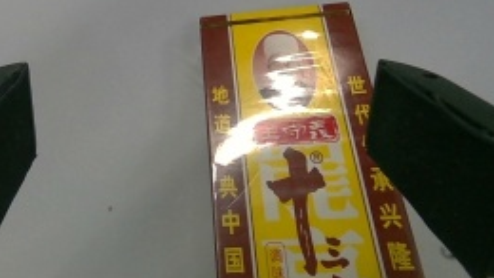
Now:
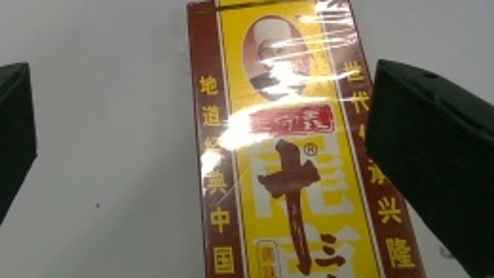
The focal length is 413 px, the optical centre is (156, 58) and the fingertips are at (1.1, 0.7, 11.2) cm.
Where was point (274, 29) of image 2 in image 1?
[282, 44]
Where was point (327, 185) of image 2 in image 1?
[332, 191]
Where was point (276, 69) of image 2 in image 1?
[284, 81]
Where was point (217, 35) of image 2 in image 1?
[228, 48]
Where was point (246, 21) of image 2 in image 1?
[255, 36]
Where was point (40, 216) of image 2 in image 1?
[52, 217]
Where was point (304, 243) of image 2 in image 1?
[310, 244]
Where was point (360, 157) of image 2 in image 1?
[363, 165]
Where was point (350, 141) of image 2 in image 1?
[354, 151]
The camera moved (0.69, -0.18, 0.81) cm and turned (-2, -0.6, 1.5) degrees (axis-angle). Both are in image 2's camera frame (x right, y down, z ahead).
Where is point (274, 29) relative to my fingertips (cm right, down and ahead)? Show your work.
Same point in image 1: (282, 44)
Lens distortion: small
Without the rotation = (282, 44) rotated by (2, 0.6, -1.5) degrees = (286, 26)
Disparity in x = 286 − 274 = 12 px
Pixels from centre = 286 − 156 = 130 px
Depth = (focal length × move right − pixels from centre × move ahead) / disparity = (413 × 0.69 − 130 × 0.81) / 12 = (284.97 − 105.3) / 12 = 179.67 / 12 = 15.0 cm
Right of the camera = (x − centre x) × depth / focal length = (274 − 156) × 15.0 / 413 = 4.3 cm
Down from the camera = (y − centre y) × depth / focal length = (29 − 58) × 15.0 / 413 = -1.1 cm
From the fingertips = (right, down, depth) − fingertips = (4.3, -1.1, 15.0) − (1.1, 0.7, 11.2) = (3.2, -1.8, 3.8) cm
Would closing now pinch that exact spot? no
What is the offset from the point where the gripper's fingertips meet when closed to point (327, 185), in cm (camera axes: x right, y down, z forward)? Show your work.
Same point in image 1: (332, 191)
Lens distortion: small
Without the rotation = (332, 191) rotated by (2, 0.6, -1.5) degrees = (338, 171)
Disparity in y = 171 − 185 = -14 px
Pixels from centre = 171 − 58 = 113 px
Depth = (focal length × move down − pixels from centre × move ahead) / disparity = (413 × (-0.18) − 113 × 0.81) / (-14) = (-74.34 − 91.53) / (-14) = -165.87 / (-14) = 11.8 cm
Right of the camera = (x − centre x) × depth / focal length = (327 − 156) × 11.8 / 413 = 4.9 cm
Down from the camera = (y − centre y) × depth / focal length = (185 − 58) × 11.8 / 413 = 3.6 cm
From the fingertips = (right, down, depth) − fingertips = (4.9, 3.6, 11.8) − (1.1, 0.7, 11.2) = (3.8, 2.9, 0.6) cm
Would closing now pinch that exact spot? no
